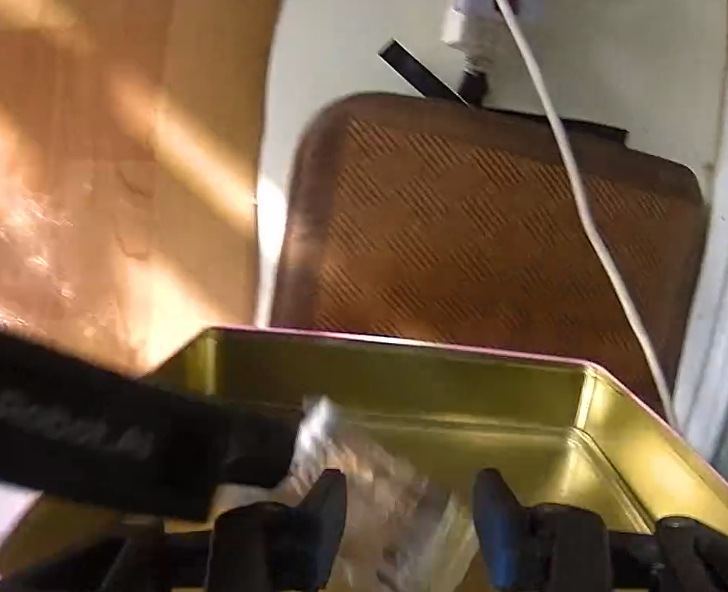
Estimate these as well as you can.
Question: Looking at this photo, what's the depth of the spot at pixel 152,22? Roughly is fine. Reply in plain English.
Answer: 429 mm from the camera.

Question: What's the camera depth reading for the tin located at 420,383? Roughly is fine. Reply in plain English.
Answer: About 439 mm from the camera.

Question: Guess how far the spot at pixel 83,321 is from the lens. Roughly is fine. Reply in plain English.
Answer: The spot at pixel 83,321 sits about 486 mm away.

Question: What's the depth to the spot at pixel 262,362? Roughly is fine. Reply in plain English.
Answer: Looks like 435 mm.

Question: What's the camera depth reading for the spot at pixel 677,274? Roughly is fine. Reply in plain English.
Answer: It's roughly 481 mm from the lens.

Question: Estimate the real-world distance between the spot at pixel 152,22 and the tin located at 420,383. Roughly is fine. Reply in plain English.
Answer: Around 374 mm.

